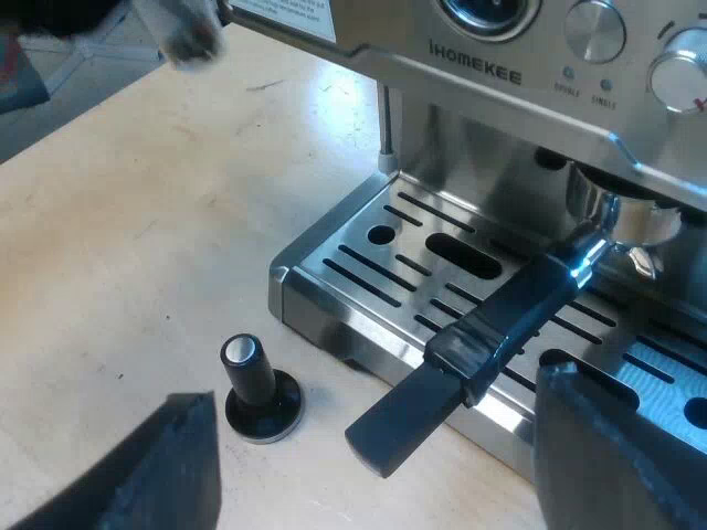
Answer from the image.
Which object has the greater depth, the black knob near (260, 389) or the light wooden table near (122, 243)? The light wooden table
Estimate the true distance between the metal holder near (613, 215) and the black knob near (260, 389). 228 mm
Camera-to-pixel (252, 254) range? 540 mm
Could you check which is nearer to the camera, pixel (132, 336) or the metal holder near (613, 215)? The metal holder near (613, 215)
Which of pixel (135, 308) or pixel (483, 281) is the shorter distance from the camera? Pixel (483, 281)
Next, the distance between the light wooden table near (122, 243) and pixel (452, 265). 290 mm
Does pixel (158, 325) lie beyond 200 mm of the camera? Yes
What is the Euclidean distance between pixel (158, 325) and pixel (483, 281)? 243 mm
